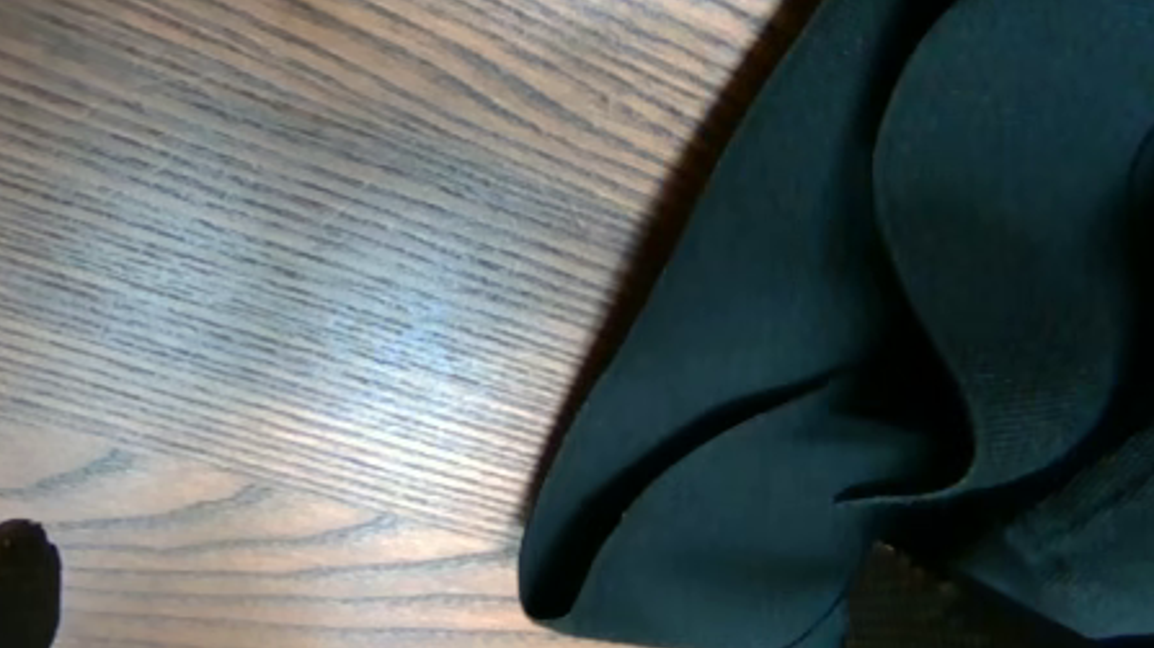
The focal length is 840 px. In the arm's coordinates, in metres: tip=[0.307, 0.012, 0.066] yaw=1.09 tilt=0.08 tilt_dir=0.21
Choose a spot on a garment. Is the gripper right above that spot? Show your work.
Garment: at (948, 362)
Spot straight below the gripper: (436, 254)
Gap right in the picture ≈ 0.102 m
Gap up in the picture ≈ -0.021 m
Picture right, in the arm's axes = (cos(yaw), sin(yaw)) = (cos(1.09), sin(1.09)) = (0.462, 0.887)
Picture up, in the arm's axes = (-sin(yaw), cos(yaw)) = (-0.887, 0.462)
Move = gap right × picture right + gap up × picture up = 0.102 × (0.462, 0.887) + (-0.021) × (-0.887, 0.462) = (0.066, 0.081) m
Target = tip + move = (0.307, 0.012) + (0.066, 0.081) = (0.373, 0.093) m
Length of the move = √(0.066² + 0.081²) = 0.104 m
Lined up (within 0.02 m)? 0.104 ≥ 0.02, so no
